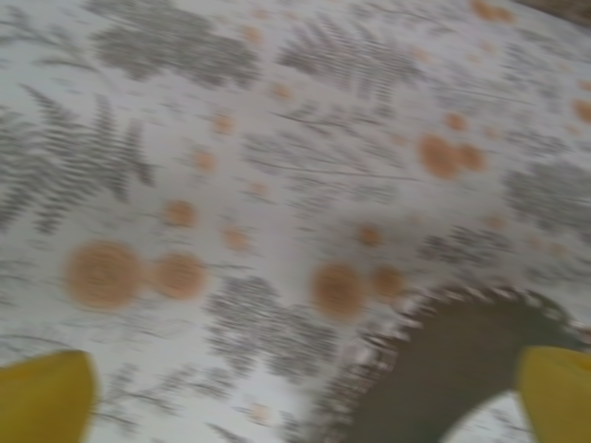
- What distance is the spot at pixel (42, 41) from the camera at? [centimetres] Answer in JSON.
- {"result_cm": 28.4}
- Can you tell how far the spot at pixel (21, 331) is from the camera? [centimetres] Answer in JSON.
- {"result_cm": 22.0}
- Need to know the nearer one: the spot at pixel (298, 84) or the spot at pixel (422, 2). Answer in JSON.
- {"result": "spot at pixel (298, 84)"}
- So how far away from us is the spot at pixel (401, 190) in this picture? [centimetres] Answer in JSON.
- {"result_cm": 36.0}
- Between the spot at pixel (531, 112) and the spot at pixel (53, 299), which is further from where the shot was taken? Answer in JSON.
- {"result": "spot at pixel (531, 112)"}
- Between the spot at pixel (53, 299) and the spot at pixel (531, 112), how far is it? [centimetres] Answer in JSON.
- {"result_cm": 49.7}
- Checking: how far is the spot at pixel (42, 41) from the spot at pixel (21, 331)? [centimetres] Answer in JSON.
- {"result_cm": 18.7}
